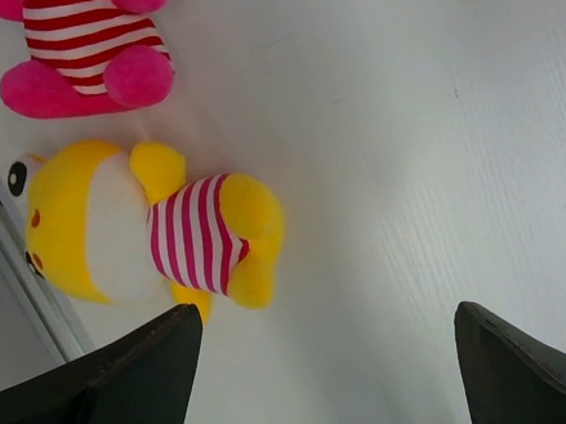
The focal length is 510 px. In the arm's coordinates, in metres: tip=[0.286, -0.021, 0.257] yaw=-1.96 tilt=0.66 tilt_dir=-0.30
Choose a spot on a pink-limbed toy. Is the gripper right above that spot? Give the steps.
Pink-limbed toy: at (78, 39)
Where the gripper would land: (351, 211)
Gap right in the image ≈ -0.164 m
Gap up in the image ≈ 0.115 m
Image right, in the arm's axes = (cos(yaw), sin(yaw)) = (cos(-1.96), sin(-1.96)) = (-0.379, -0.925)
Image up, in the arm's axes = (-sin(yaw), cos(yaw)) = (0.925, -0.379)
Move = gap right · image right + gap up · image up = -0.164 · (-0.379, -0.925) + 0.115 · (0.925, -0.379) = (0.169, 0.108) m
New position = tip + move = (0.286, -0.021) + (0.169, 0.108) = (0.455, 0.087) m
Length of the move = √(0.169² + 0.108²) = 0.201 m
Lined up (within 0.02 m)? 0.201 ≥ 0.02, so no
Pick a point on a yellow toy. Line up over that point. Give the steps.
Yellow toy: at (142, 232)
Where the gripper would land: (351, 211)
Gap right in the image ≈ -0.136 m
Gap up in the image ≈ -0.005 m
Image right, in the arm's axes = (cos(yaw), sin(yaw)) = (cos(-1.96), sin(-1.96)) = (-0.379, -0.925)
Image up, in the arm's axes = (-sin(yaw), cos(yaw)) = (0.925, -0.379)
Move = gap right · image right + gap up · image up = -0.136 · (-0.379, -0.925) + (-0.005) · (0.925, -0.379) = (0.047, 0.128) m
New position = tip + move = (0.286, -0.021) + (0.047, 0.128) = (0.333, 0.107) m
Length of the move = √(0.047² + 0.128²) = 0.136 m
Lined up before the move (within 0.02 m)? 0.136 ≥ 0.02, so no
